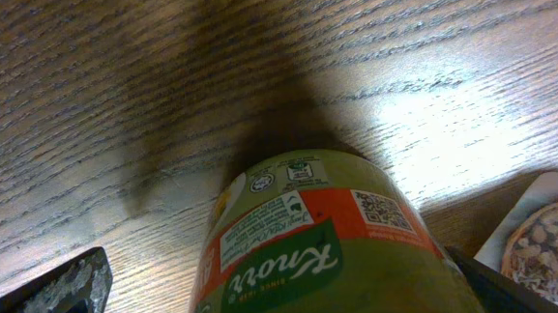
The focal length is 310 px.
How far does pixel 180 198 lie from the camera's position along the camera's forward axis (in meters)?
0.103

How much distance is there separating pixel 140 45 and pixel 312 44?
0.045m

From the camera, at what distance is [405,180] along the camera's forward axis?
4.15 inches

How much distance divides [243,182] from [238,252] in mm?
26

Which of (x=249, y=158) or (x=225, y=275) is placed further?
(x=249, y=158)

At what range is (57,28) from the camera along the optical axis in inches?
2.98

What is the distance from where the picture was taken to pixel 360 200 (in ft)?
0.241

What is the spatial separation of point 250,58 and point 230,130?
22 millimetres

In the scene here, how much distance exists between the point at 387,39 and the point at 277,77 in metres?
0.031

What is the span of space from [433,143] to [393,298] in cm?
6.2

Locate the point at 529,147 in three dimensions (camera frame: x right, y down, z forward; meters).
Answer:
(0.082, -0.003, 0.103)

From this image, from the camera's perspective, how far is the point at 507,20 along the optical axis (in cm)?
8.3

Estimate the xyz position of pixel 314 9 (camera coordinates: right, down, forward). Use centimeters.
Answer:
(0.9, -3.7, 7.8)

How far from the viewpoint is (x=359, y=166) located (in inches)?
3.52

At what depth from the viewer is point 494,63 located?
0.289 feet

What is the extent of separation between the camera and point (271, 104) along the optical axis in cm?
8.9

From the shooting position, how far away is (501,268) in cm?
10.2

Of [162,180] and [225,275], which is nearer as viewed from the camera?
[225,275]

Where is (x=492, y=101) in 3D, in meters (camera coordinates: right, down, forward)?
(0.064, -0.016, 0.094)

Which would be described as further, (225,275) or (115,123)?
(115,123)

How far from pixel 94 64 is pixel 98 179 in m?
0.036
